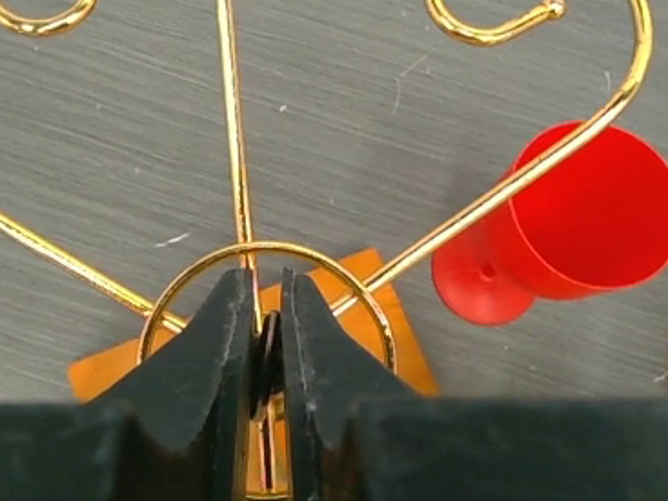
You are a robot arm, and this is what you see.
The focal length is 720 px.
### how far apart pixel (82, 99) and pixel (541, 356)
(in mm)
364 millimeters

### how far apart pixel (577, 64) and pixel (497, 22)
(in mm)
68 millimeters

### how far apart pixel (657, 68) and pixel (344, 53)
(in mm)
240 millimeters

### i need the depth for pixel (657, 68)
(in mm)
554 millimeters

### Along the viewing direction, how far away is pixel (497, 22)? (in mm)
545 millimeters

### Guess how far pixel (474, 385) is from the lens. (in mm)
489 millimeters

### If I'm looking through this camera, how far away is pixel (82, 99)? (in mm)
492 millimeters

